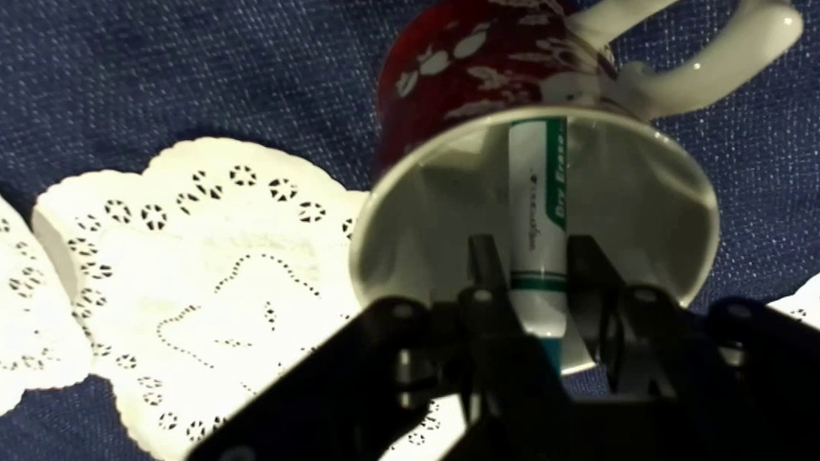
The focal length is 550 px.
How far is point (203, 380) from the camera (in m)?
0.313
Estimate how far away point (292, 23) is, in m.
0.191
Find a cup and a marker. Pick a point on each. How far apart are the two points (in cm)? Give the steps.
Cup: at (462, 51), depth: about 14.5 cm
Marker: at (534, 203), depth: about 16.0 cm
Offset across the image: about 4.5 cm
Depth offset = 16.0 - 14.5 = 1.5 cm
Straight-line distance = sqrt(offset across the image^2 + depth offset^2) = sqrt(4.5^2 + 1.5^2) = 4.7 cm
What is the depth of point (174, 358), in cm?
30.3
